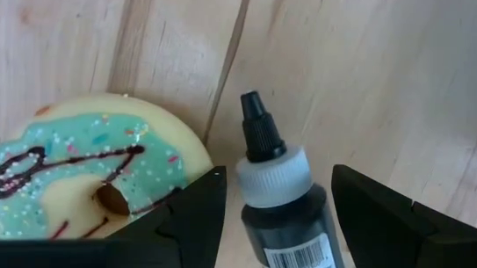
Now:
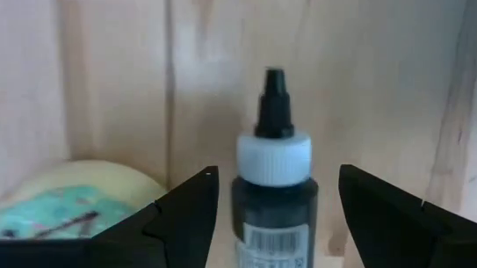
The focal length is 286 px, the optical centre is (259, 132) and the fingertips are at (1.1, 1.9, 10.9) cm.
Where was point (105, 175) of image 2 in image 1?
[153, 113]
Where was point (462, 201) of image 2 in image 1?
out of view
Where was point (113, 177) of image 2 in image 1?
[161, 117]
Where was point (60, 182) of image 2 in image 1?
[103, 107]
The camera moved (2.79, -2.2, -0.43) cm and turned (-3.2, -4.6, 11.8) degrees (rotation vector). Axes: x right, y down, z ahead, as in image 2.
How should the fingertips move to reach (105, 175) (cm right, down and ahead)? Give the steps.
Same point in image 1: (153, 113)
Lens distortion: small
Corrected for the turn = (153, 113) rotated by (3.2, 4.6, -11.8) degrees = (175, 117)
Disparity in x = 175 − 105 = 70 px
Pixels from centre = 175 − 259 = -84 px
Depth = (focal length × move right − pixels from centre × move ahead) ÷ disparity = (286 × 2.79 − (-84) × (-0.43)) ÷ 70 = (797.94 − 36.12) ÷ 70 = 761.82 ÷ 70 = 10.9 cm
Right of the camera = (x − centre x) × depth ÷ focal length = (105 − 259) × 10.9 ÷ 286 = -5.9 cm
Down from the camera = (y − centre y) × depth ÷ focal length = (175 − 132) × 10.9 ÷ 286 = 1.6 cm
From the fingertips = (right, down, depth) − fingertips = (-5.9, 1.6, 10.9) − (1.1, 1.9, 10.9) = (-7.0, -0.3, 0.0) cm
Between the fingers? no
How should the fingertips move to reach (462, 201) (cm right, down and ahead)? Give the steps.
Same point in image 1: out of view, so can't triangulate
Depth by eye ≈ 13.5 cm
Right of the camera = (x − centre x) × depth ÷ focal length = (462 − 259) × 13.5 ÷ 286 = 9.6 cm
Down from the camera = (y − centre y) × depth ÷ focal length = (201 − 132) × 13.5 ÷ 286 = 3.3 cm
From the fingertips = (right, down, depth) − fingertips = (9.6, 3.3, 13.5) − (1.1, 1.9, 10.9) = (8.5, 1.4, 2.6) cm
Between the fingers? no
